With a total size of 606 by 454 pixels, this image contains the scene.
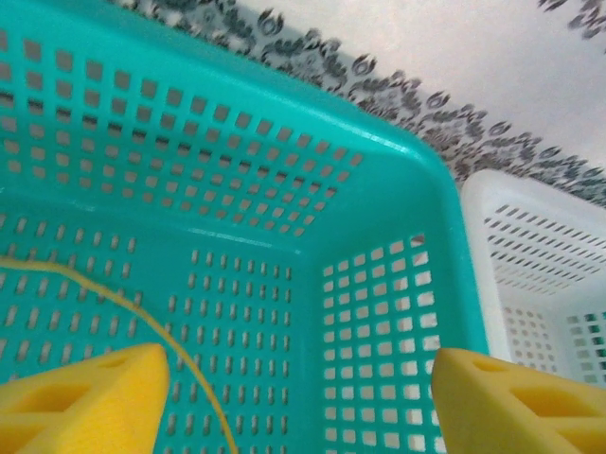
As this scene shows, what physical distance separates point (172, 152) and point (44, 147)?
2.31 inches

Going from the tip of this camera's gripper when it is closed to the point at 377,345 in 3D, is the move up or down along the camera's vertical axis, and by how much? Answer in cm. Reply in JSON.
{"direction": "down", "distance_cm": 2.7}

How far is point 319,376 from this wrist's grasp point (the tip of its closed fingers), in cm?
14.0

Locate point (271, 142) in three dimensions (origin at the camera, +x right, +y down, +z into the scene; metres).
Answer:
(-0.013, -0.044, 0.185)

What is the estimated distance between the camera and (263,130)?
0.178 metres

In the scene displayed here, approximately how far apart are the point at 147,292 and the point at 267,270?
2.89 inches

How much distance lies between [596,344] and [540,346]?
4.6 cm

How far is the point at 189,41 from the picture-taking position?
0.153m

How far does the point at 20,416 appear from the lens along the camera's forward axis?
6.0cm

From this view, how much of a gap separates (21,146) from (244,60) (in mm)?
112

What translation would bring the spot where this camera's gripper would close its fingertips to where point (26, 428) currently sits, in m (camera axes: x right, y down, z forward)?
(-0.044, -0.003, -0.035)

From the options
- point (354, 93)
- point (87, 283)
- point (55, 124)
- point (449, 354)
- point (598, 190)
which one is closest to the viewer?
point (449, 354)

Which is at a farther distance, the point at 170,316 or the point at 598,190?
the point at 598,190

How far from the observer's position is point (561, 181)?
1.064ft

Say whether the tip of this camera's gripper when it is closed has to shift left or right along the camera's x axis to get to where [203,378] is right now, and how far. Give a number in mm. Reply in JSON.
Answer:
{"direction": "left", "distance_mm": 51}

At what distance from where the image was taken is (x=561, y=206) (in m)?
0.246

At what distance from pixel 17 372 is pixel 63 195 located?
87mm

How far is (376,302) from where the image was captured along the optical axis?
206 mm

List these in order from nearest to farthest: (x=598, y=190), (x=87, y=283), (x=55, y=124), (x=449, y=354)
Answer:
(x=449, y=354) < (x=55, y=124) < (x=87, y=283) < (x=598, y=190)

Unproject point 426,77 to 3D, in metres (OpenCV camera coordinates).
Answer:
(0.079, -0.093, 0.225)

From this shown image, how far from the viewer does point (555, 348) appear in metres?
0.343

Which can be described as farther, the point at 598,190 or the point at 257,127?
the point at 598,190

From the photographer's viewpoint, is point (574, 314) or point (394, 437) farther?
point (574, 314)

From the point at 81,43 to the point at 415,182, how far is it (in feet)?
0.538

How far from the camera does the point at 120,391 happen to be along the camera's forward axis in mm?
72

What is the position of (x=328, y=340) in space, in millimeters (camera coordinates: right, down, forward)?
(19, 68, 231)

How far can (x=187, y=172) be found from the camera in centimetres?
19.6
